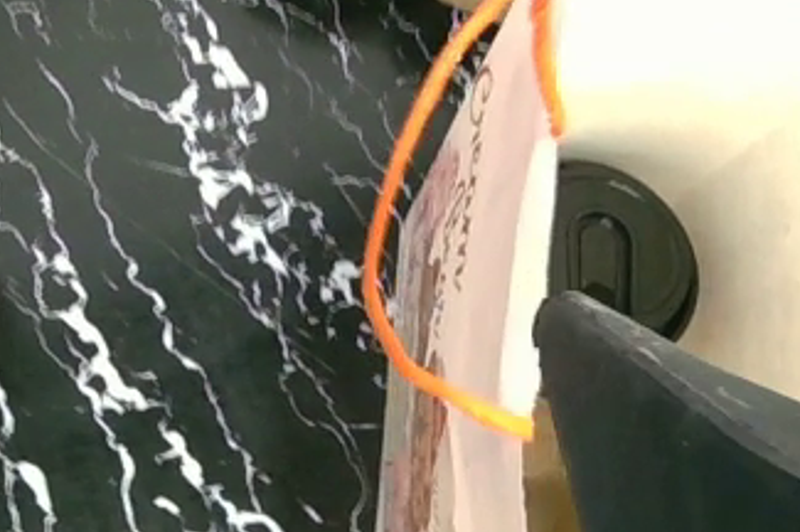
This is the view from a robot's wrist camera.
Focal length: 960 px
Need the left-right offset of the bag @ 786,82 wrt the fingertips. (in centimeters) 16.4 to the right
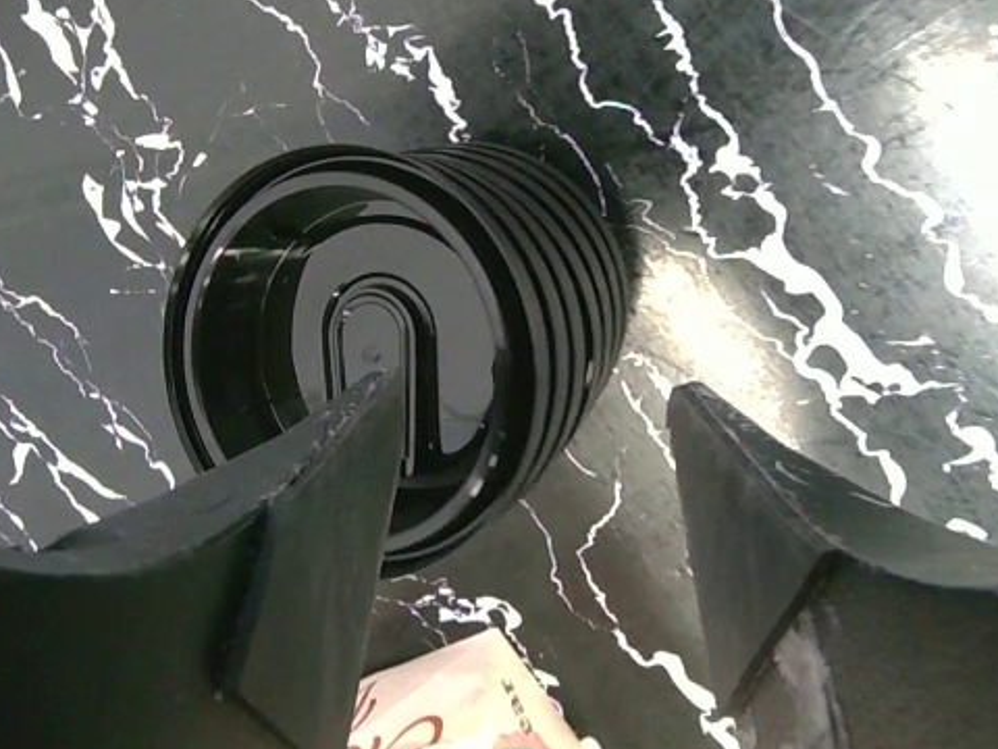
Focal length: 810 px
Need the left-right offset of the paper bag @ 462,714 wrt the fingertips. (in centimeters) 2.5 to the left
